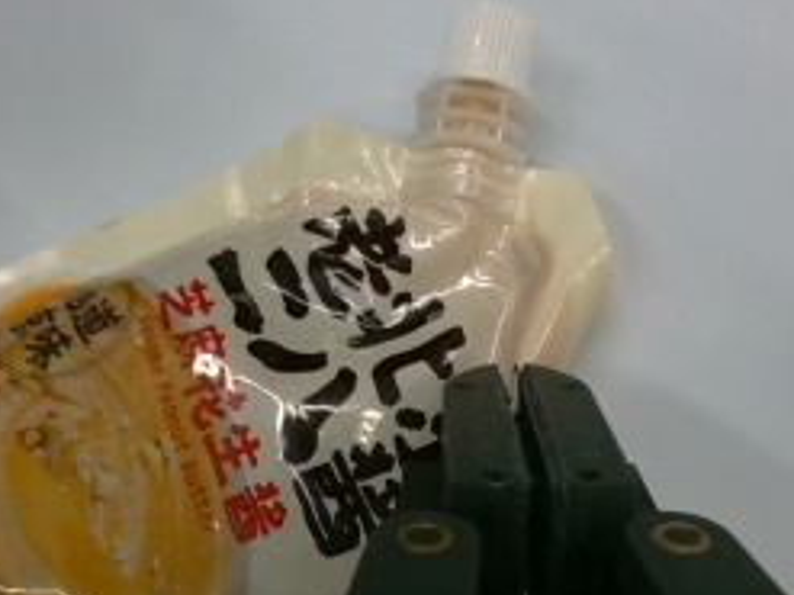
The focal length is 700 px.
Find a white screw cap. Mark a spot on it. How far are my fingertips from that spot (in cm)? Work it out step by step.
Where the fingertips would meet: pixel (504, 419), depth ≈ 11.2 cm
White screw cap: pixel (490, 33), depth ≈ 11.3 cm
Forward = object depth − fingertip depth = 11.3 − 11.2 = 0.1 cm
Right of the fingertips ≈ -0.2 cm
Down from the fingertips ≈ -6.3 cm
Straight-line distance = √(forward² + right² + down²) = √(0.1² + (-0.2)² + (-6.3)²) = 6.3 cm
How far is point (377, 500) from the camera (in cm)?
10.6
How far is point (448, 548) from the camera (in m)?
0.068
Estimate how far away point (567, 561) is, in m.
0.074
